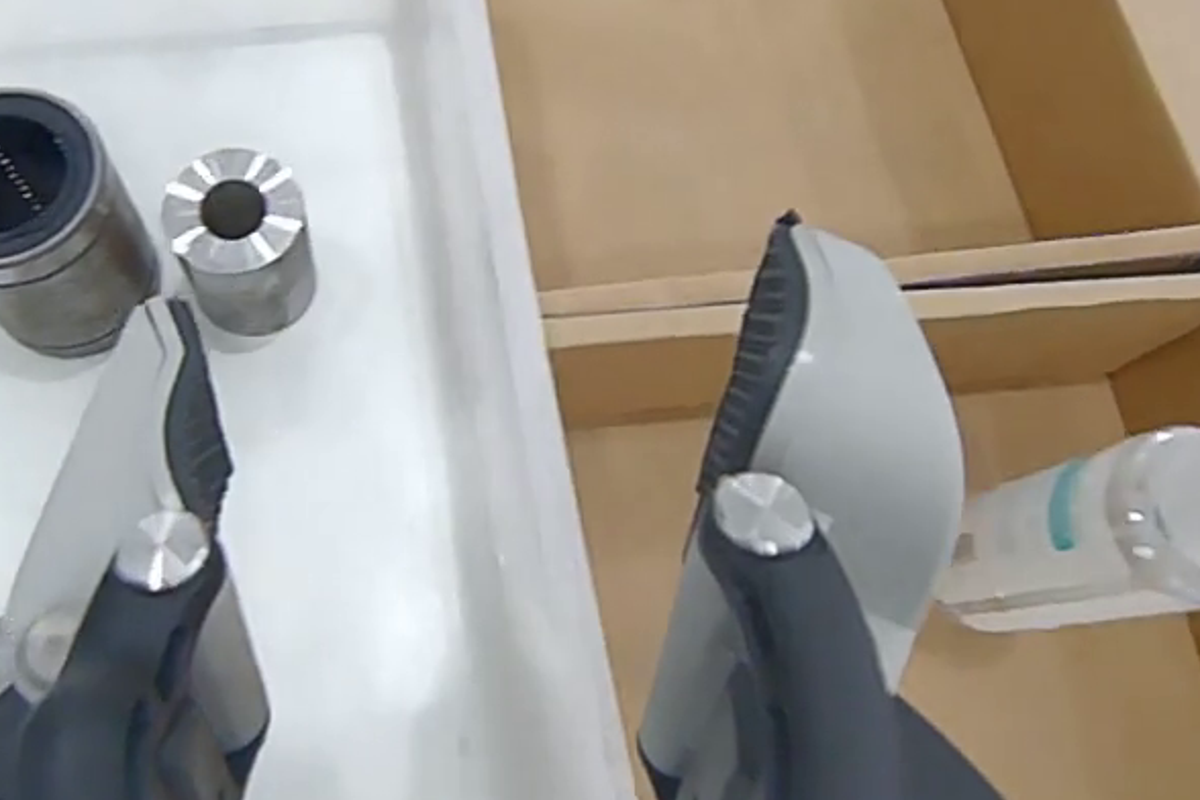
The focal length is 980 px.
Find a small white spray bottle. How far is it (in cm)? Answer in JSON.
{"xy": [1166, 521], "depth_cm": 20.0}
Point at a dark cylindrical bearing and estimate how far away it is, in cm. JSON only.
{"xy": [7, 192], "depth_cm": 27.6}
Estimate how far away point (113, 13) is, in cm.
31.1
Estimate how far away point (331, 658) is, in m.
0.274
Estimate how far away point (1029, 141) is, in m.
0.341
